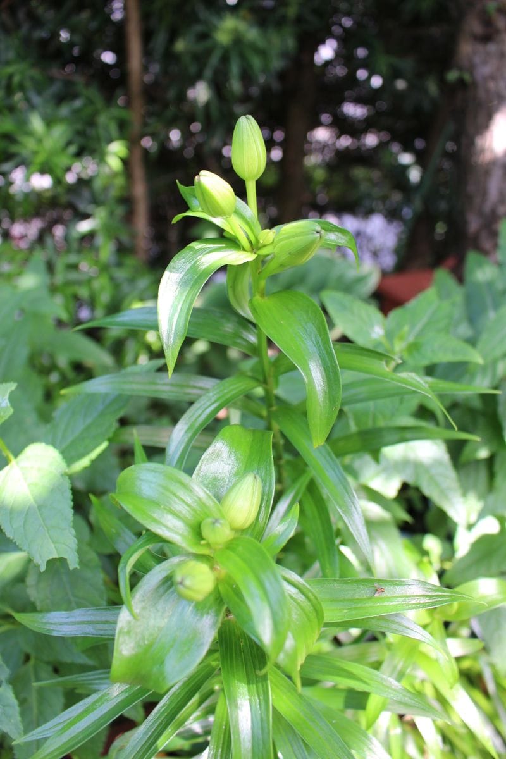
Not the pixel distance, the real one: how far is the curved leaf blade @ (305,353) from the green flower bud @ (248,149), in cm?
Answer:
10.5 centimetres.
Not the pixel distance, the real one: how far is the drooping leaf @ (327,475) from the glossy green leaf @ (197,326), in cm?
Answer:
11.3 centimetres.
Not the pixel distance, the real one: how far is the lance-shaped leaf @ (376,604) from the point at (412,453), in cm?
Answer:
22.8 centimetres.
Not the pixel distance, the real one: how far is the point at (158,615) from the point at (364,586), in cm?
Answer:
10.7 centimetres.
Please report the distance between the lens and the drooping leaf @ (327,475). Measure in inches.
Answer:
16.8 inches.
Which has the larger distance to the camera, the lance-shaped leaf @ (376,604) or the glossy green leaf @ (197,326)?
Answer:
The glossy green leaf.
